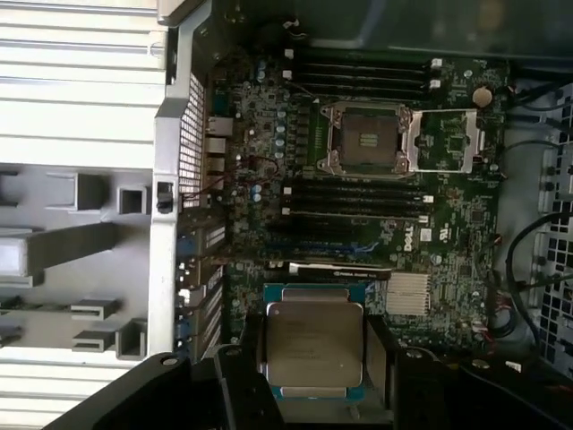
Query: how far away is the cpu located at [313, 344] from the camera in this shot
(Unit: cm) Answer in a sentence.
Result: Along the camera's viewing axis, the cpu located at [313, 344] is 15.6 cm out.
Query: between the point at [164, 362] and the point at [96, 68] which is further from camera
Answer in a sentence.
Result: Depth comparison of the point at [164, 362] and the point at [96, 68]: the farther is the point at [96, 68].
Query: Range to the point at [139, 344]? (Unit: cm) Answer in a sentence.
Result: The distance between the camera and the point at [139, 344] comes out to 38.3 cm.
